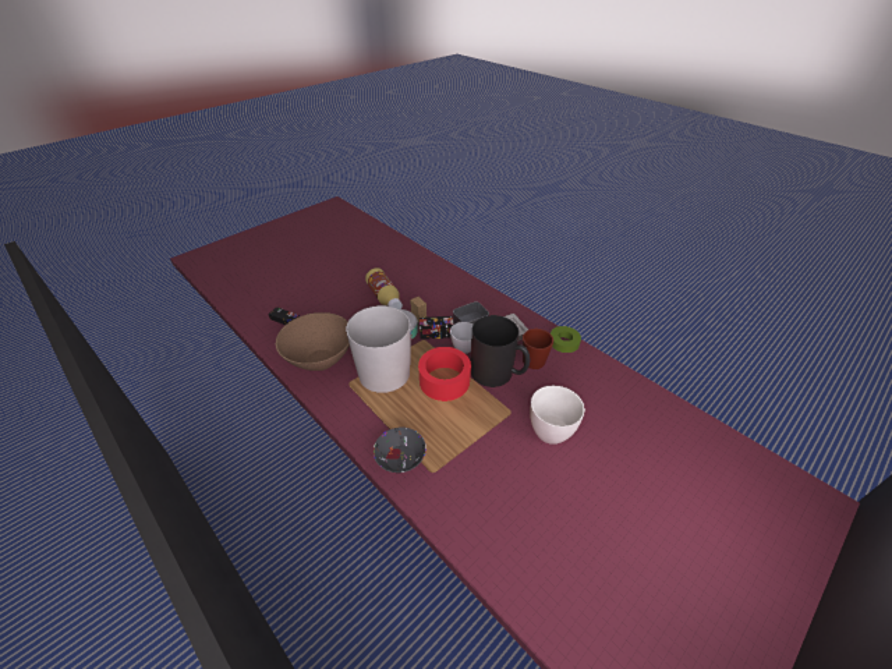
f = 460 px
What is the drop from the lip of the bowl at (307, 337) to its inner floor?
around 2.6 inches
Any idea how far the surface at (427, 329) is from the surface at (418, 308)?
around 2.4 inches
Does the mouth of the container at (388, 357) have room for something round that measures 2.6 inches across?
yes
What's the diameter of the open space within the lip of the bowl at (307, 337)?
around 5.8 inches
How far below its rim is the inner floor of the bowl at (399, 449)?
around 1.1 inches
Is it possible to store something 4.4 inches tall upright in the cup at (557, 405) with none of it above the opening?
no
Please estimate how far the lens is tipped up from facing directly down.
around 47 degrees
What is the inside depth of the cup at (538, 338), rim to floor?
around 2.4 inches
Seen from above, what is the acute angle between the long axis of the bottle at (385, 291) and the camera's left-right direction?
around 62 degrees
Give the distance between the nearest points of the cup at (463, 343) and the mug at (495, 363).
around 0.6 inches
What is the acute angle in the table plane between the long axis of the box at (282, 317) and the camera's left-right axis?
around 26 degrees
